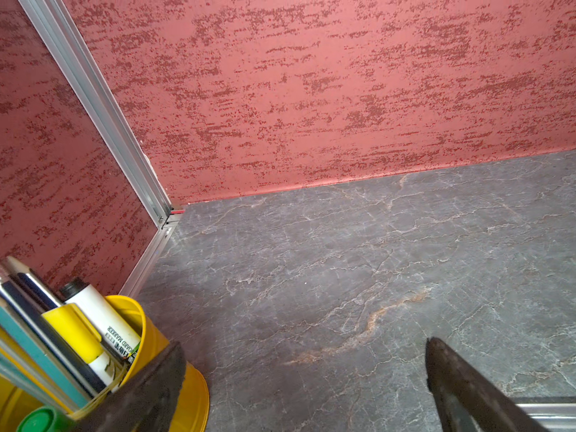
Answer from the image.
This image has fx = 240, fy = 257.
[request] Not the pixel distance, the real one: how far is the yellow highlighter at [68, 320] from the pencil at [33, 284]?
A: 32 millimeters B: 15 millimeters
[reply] A
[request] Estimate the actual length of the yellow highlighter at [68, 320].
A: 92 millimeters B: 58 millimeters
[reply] B
